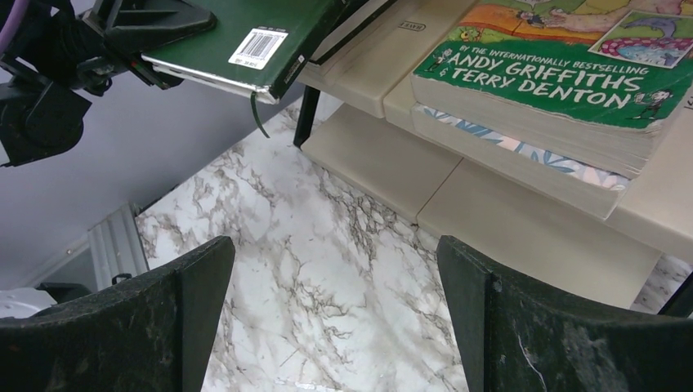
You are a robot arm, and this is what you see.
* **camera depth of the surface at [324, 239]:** 19.8 inches
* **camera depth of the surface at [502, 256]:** 15.5 inches
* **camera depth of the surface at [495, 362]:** 3.6 inches
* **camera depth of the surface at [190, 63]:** 10.2 inches
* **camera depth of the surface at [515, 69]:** 7.6 inches
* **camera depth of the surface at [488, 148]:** 8.2 inches
